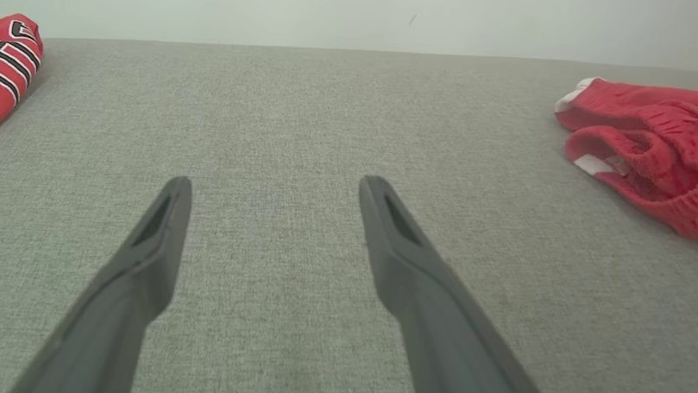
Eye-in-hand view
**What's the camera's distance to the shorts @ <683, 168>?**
The camera is 26.3 centimeters from the shorts @ <683, 168>.

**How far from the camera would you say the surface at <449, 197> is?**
About 26.2 centimeters.

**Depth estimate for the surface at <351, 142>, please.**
28.7 centimeters, roughly.

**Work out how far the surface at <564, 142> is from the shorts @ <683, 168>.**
8.0 centimeters or so.

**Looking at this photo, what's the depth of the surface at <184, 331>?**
The camera is 17.4 centimeters from the surface at <184, 331>.

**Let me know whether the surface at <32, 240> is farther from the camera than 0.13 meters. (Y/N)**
Y

